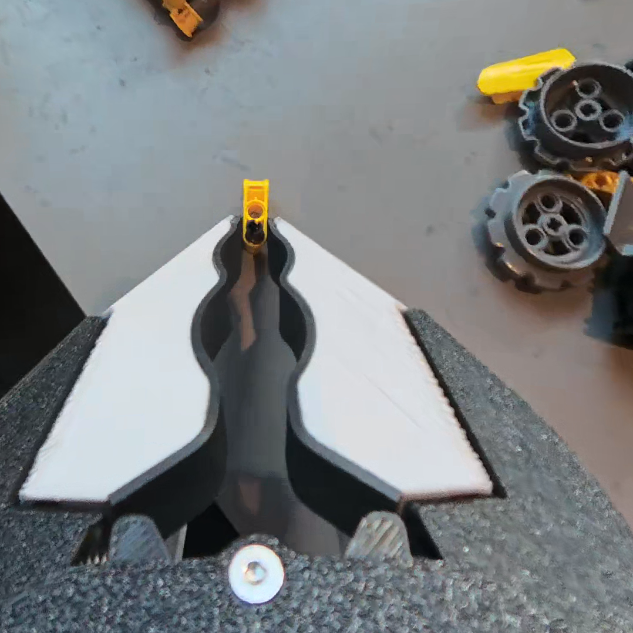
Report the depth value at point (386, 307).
Close to 10.1 centimeters.
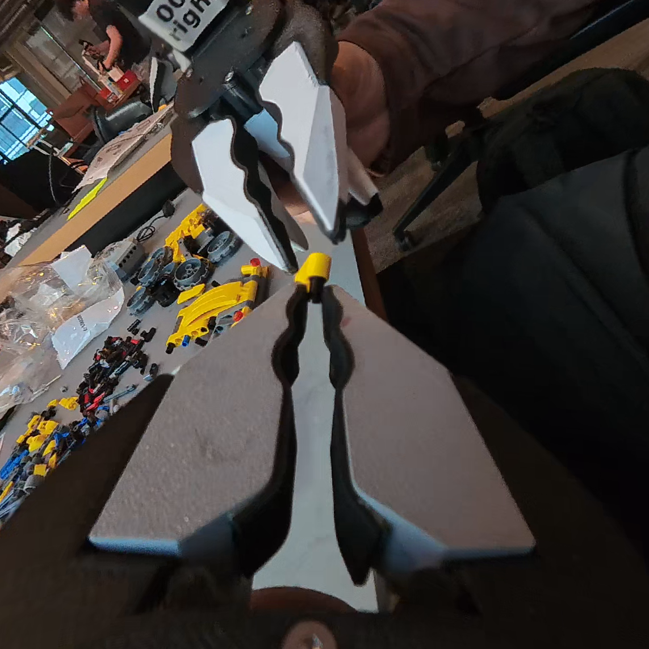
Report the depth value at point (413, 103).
Close to 29.7 centimeters.
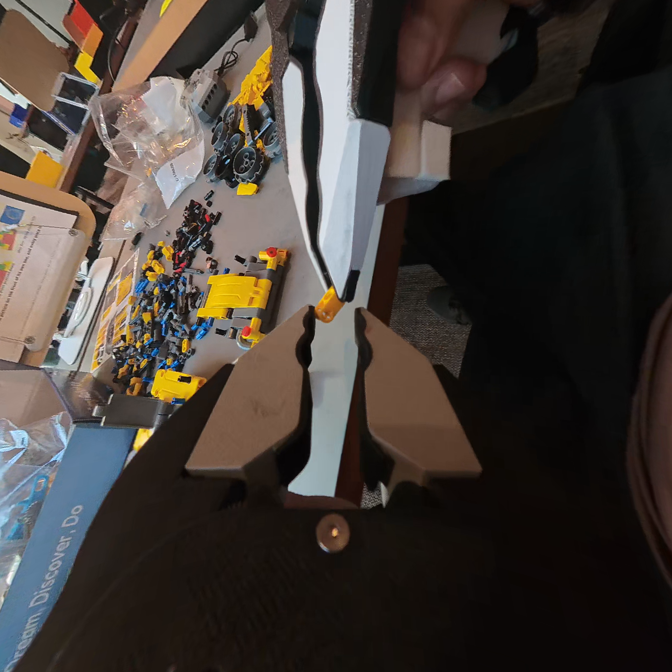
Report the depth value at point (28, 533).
Close to 29.4 centimeters.
